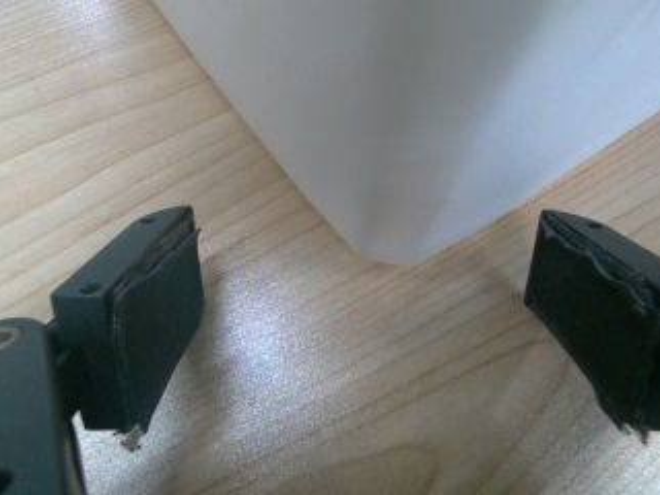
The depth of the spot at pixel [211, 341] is 4.0 in.
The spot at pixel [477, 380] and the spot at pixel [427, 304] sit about 0.8 in from each other.
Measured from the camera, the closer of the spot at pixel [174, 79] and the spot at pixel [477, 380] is the spot at pixel [477, 380].
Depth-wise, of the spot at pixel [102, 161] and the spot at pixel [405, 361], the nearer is the spot at pixel [405, 361].
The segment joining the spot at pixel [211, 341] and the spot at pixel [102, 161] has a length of 2.4 in.
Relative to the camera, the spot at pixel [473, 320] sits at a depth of 4.1 in.
